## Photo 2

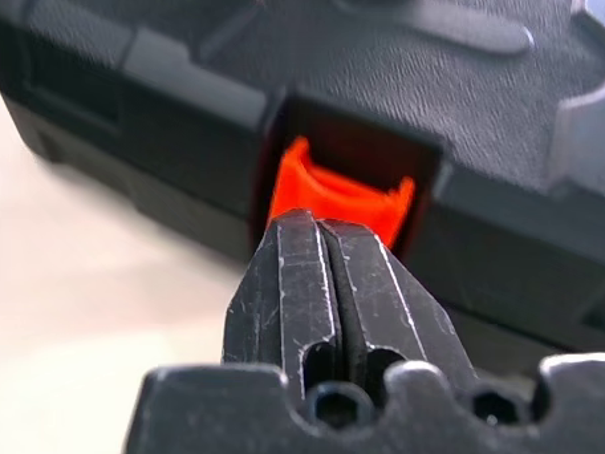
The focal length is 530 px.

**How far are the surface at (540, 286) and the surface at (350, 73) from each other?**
approximately 69 mm

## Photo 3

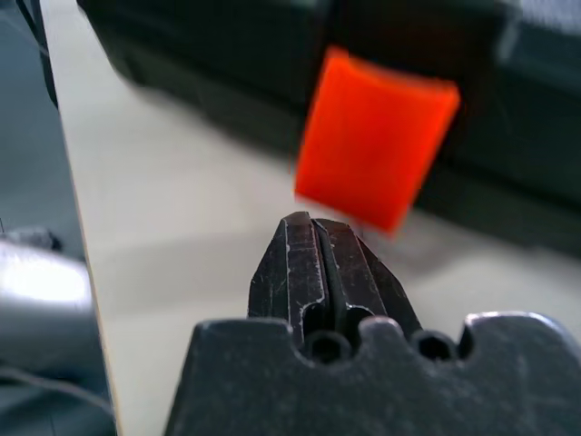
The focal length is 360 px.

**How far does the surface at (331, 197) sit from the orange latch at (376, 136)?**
approximately 21 mm

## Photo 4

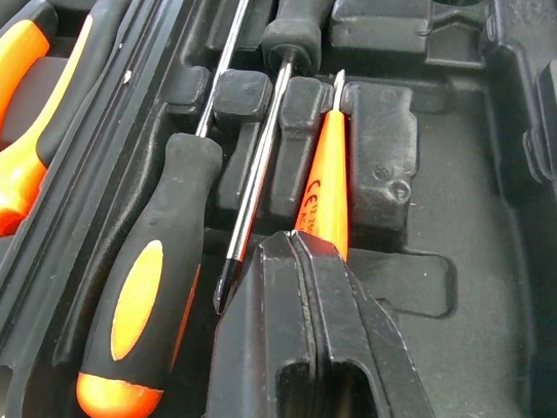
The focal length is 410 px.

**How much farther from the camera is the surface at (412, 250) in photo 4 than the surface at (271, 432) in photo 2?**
76 mm

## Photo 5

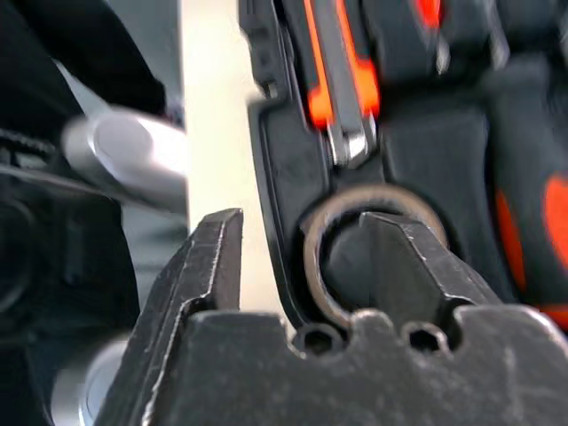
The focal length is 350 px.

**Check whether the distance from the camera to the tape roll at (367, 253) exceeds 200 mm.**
no

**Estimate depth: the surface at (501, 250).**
approximately 113 mm

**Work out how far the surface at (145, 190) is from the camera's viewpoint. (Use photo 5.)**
approximately 365 mm

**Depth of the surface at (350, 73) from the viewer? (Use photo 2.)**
approximately 135 mm

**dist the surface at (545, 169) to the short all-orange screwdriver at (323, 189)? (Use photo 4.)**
approximately 63 mm

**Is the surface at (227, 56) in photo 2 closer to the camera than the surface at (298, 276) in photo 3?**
no

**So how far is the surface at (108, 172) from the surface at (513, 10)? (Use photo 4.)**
approximately 149 mm

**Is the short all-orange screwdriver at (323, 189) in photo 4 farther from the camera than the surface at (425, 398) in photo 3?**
yes

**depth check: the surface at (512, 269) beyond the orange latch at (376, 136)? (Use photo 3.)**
yes

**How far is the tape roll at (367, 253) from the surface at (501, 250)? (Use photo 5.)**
approximately 51 mm

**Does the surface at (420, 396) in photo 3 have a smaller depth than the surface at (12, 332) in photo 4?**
yes

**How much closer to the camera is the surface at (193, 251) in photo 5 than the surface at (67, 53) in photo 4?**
100 mm

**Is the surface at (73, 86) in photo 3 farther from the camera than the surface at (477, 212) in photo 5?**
yes

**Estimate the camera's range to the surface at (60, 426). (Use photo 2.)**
approximately 149 mm

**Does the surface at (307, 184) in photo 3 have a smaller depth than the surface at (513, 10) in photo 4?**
yes

